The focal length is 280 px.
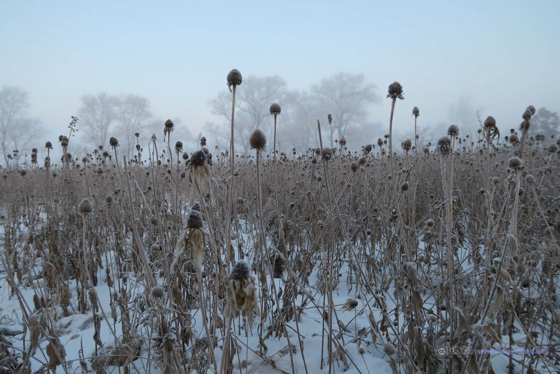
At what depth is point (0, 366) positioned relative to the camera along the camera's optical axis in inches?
47.2

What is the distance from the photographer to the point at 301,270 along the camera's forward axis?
161cm

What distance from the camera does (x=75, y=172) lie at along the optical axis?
23.4 feet

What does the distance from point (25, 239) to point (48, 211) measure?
357mm

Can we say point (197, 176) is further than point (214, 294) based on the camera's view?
No

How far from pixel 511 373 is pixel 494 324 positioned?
0.78ft

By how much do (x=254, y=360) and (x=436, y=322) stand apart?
0.97 meters

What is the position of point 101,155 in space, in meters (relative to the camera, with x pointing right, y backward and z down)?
(-2.72, -4.27, -0.47)

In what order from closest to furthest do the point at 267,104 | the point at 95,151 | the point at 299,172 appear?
the point at 95,151
the point at 299,172
the point at 267,104

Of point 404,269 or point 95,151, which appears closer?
point 404,269

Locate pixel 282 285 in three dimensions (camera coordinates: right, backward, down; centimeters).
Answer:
(2, -241, 84)

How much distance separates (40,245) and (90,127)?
38.7 metres

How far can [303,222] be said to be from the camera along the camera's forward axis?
2131mm

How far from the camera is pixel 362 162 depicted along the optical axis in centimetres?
222

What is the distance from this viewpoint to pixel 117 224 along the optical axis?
7.58 feet

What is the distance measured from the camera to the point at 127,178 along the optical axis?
0.92 metres

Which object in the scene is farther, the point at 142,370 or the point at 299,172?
the point at 299,172

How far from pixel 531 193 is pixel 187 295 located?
4379 mm

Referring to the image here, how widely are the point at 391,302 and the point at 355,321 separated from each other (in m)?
0.60

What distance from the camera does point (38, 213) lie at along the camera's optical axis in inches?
117

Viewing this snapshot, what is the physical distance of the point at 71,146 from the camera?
2353 cm

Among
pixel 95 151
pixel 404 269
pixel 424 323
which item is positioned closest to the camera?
pixel 424 323

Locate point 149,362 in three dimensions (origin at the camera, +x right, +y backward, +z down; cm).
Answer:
(-63, -135, 85)
